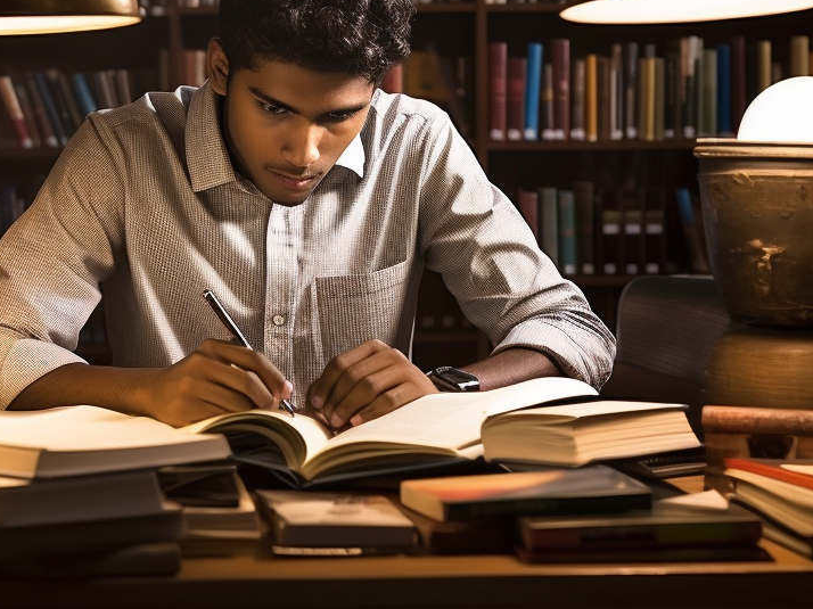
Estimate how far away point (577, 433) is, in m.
1.05
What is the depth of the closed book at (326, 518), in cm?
87.3
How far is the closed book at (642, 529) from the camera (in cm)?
85.3
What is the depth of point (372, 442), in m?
1.09
